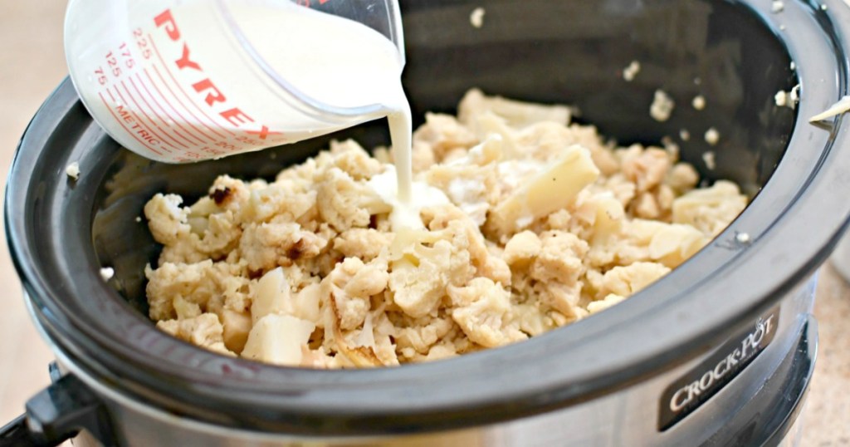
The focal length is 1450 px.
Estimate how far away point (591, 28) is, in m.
0.676
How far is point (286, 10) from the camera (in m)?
0.528
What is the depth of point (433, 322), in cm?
54.6
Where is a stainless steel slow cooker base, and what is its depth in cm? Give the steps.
Location: (590, 420)
Edge pixels: (78, 439), (804, 390)
Size in pixels = √((804 − 78)² + (439 − 390)²) = 728 px
Real size ≈ 23.8 cm
Depth = focal length × real size ÷ size in pixels = 1450 × 23.8 ÷ 728 = 47.4 cm
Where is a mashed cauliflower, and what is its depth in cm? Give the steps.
Location: (442, 273)
Edge pixels: (148, 290), (740, 193)
Size in pixels = √((740 − 148)² + (290 − 193)²) = 600 px
Real size ≈ 24.0 cm
Depth = focal length × real size ÷ size in pixels = 1450 × 24.0 ÷ 600 = 58.0 cm
